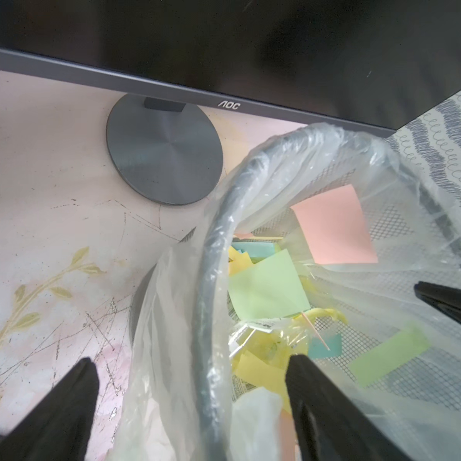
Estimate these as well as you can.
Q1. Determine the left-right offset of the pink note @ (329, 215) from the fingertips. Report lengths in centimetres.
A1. right 11.8cm

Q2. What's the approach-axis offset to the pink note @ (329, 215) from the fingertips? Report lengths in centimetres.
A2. 14.0cm

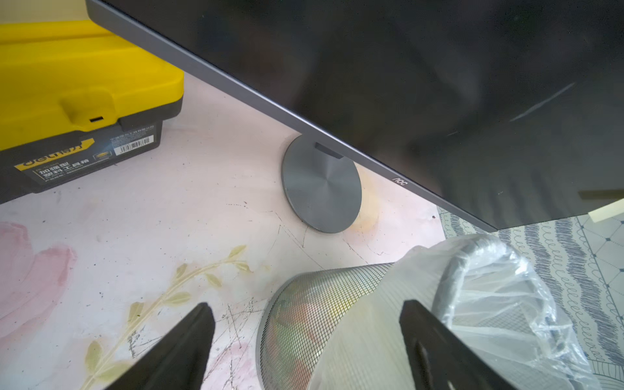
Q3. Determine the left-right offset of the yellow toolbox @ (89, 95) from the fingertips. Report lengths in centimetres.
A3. left 15.5cm

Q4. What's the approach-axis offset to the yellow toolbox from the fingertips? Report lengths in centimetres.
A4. 10.4cm

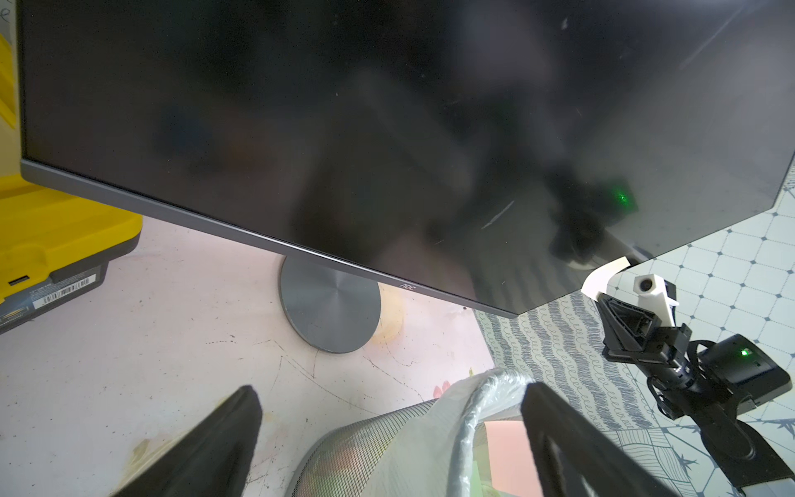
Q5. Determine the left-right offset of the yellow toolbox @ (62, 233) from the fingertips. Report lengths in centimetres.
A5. left 20.9cm

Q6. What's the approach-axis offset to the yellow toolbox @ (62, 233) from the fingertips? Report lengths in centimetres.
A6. 9.7cm

